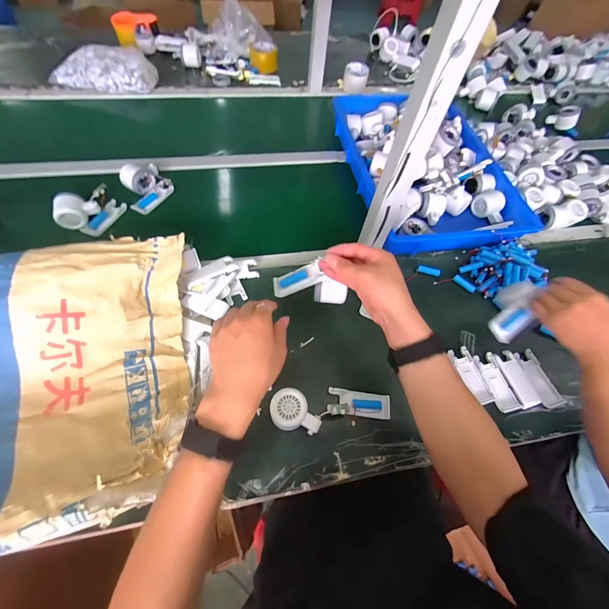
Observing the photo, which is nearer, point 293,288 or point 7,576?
point 293,288

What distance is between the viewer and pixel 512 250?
0.644 metres

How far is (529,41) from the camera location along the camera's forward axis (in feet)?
4.146

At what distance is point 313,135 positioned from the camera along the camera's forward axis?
3.650ft

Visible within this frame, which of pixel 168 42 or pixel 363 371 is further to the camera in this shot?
pixel 168 42

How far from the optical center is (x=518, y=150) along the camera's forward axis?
33.40 inches

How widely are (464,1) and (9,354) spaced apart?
0.698 metres

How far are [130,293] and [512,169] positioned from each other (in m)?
0.987

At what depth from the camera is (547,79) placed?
1.213 metres

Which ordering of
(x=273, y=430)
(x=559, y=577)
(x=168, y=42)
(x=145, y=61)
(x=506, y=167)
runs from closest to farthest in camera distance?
(x=559, y=577) < (x=273, y=430) < (x=506, y=167) < (x=145, y=61) < (x=168, y=42)

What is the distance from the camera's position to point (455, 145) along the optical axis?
0.759m

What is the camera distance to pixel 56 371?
0.440 m

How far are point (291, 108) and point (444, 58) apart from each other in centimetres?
82.3

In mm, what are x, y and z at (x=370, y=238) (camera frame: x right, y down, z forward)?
(131, -131, 578)

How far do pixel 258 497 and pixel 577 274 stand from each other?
2.919 ft

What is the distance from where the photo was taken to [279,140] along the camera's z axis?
1.050m

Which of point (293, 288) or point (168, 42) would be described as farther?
point (168, 42)

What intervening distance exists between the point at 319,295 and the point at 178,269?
25.0cm

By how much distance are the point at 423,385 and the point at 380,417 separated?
0.158 metres

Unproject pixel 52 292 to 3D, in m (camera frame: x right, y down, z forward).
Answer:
(-0.357, -0.017, 0.411)

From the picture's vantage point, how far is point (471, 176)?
0.761m

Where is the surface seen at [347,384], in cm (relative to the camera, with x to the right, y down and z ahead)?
(9.9, 18.7, 67.7)

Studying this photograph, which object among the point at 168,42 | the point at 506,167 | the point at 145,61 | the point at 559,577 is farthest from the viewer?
the point at 168,42
